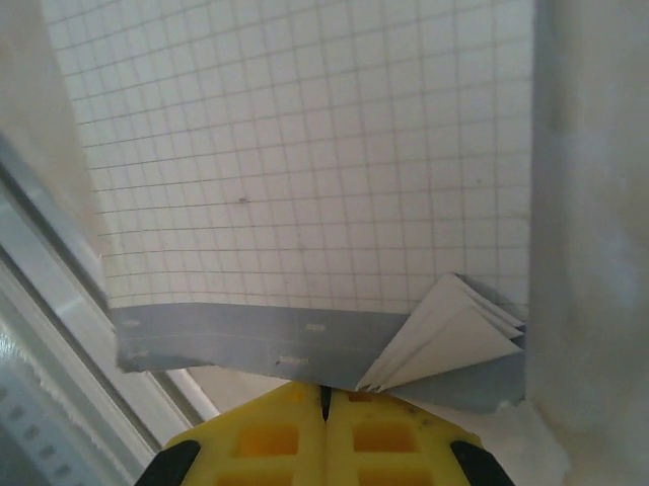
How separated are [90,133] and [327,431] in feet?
0.320

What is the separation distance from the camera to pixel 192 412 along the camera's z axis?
0.434ft

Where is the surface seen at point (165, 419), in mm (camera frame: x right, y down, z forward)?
(-55, 60, 138)

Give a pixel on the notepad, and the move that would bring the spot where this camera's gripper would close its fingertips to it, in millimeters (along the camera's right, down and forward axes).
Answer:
(305, 152), offset (-5, -55, -10)

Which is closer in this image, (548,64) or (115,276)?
(548,64)

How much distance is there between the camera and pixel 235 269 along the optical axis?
10.1cm

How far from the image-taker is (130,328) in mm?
119

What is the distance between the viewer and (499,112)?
67 millimetres

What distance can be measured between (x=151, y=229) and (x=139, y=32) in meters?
0.048

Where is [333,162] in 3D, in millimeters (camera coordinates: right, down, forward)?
(2, -17, 81)

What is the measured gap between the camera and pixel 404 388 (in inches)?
3.38

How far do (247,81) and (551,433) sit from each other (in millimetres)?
100

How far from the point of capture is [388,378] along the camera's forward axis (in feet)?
0.274

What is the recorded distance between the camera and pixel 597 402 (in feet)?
0.262

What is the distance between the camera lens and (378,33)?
7.0 centimetres

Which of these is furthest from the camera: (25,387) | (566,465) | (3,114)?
(25,387)

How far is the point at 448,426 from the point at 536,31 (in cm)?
6.6

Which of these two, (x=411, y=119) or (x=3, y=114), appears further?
(x=3, y=114)
